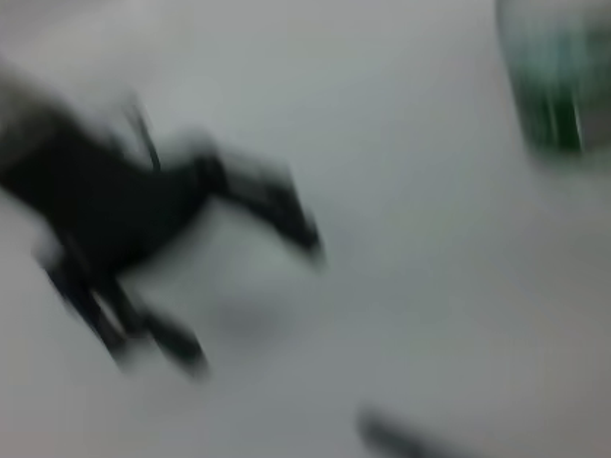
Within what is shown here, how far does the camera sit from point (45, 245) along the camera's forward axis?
530 millimetres

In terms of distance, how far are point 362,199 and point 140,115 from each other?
0.189m

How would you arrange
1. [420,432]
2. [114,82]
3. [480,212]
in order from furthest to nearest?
1. [114,82]
2. [480,212]
3. [420,432]

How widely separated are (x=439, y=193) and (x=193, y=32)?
0.858 feet

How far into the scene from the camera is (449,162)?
47.0 cm

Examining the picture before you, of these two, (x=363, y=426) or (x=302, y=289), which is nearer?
(x=363, y=426)

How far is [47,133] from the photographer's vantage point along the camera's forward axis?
35.7 centimetres

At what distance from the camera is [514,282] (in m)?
0.409

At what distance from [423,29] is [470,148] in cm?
11.4

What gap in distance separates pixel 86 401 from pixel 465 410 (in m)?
0.190

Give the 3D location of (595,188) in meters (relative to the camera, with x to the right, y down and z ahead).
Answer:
(0.140, -0.019, 0.428)

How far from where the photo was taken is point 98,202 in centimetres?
35.9

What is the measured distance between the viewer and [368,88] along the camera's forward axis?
1.744ft

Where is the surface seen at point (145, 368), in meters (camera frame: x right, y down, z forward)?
(-0.081, 0.070, 0.446)

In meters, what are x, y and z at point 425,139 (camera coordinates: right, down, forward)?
(0.066, -0.050, 0.488)

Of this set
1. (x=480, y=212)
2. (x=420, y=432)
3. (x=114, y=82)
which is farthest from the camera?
(x=114, y=82)

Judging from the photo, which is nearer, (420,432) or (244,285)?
(420,432)

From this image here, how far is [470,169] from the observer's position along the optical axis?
0.462 metres

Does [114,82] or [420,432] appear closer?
[420,432]

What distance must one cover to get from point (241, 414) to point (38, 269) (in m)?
0.180

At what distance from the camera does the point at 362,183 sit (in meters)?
0.482

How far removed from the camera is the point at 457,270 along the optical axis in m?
0.423

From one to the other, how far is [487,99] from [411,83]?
0.051 m
